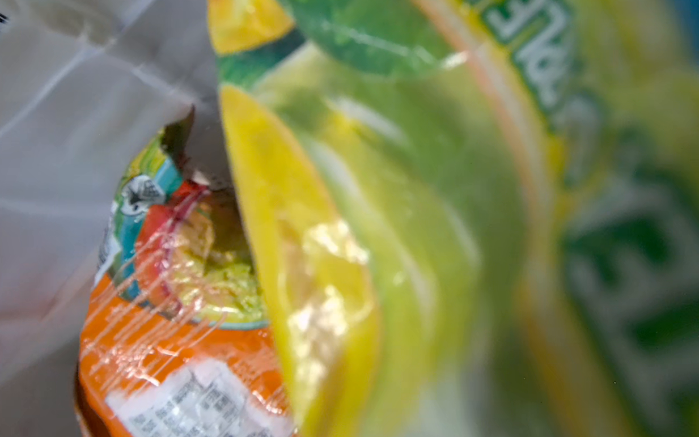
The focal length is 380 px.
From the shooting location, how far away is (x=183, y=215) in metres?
0.094

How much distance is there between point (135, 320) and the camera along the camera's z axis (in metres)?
0.097

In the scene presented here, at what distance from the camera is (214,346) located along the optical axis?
0.300ft

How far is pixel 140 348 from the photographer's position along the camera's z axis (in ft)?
0.314
